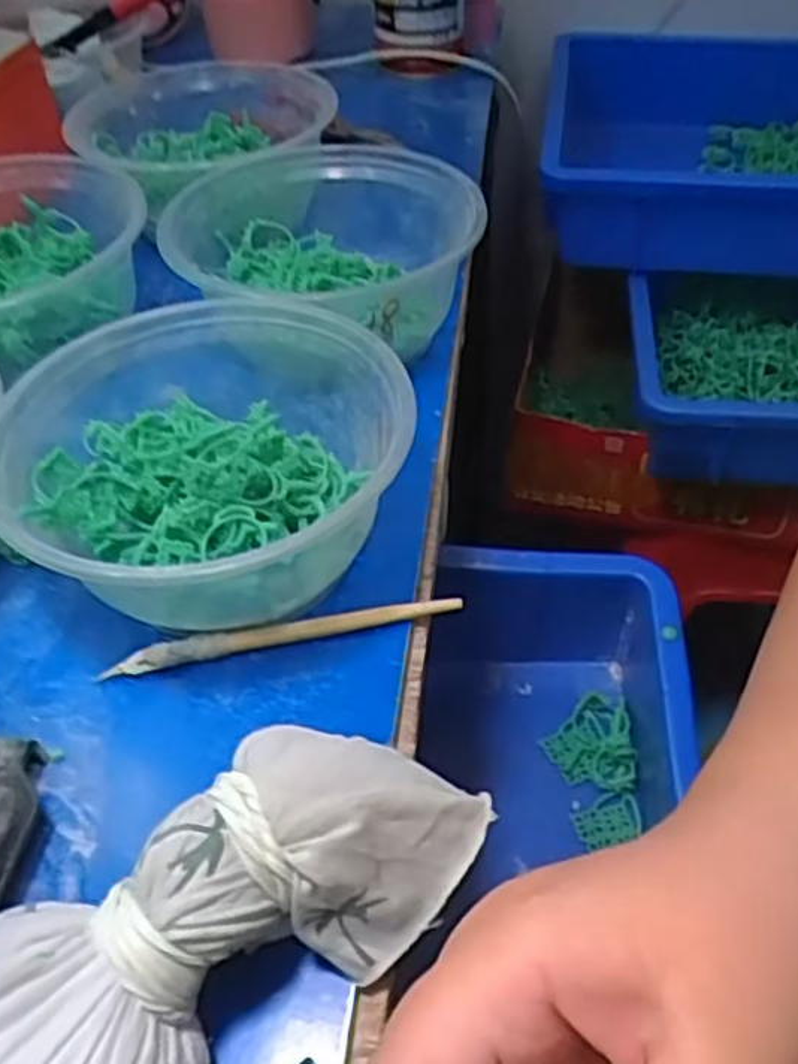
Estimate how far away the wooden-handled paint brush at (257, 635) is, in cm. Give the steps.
Edges: (100, 674), (463, 600)
Actual span across the view ≈ 12.4 cm
Apparent span = √((463 − 100)² + (674 − 600)²) = 370 px
Focal length ≈ 900 px
Depth = focal length × actual span / apparent span = 900 × 12.4 / 370 = 30.2 cm
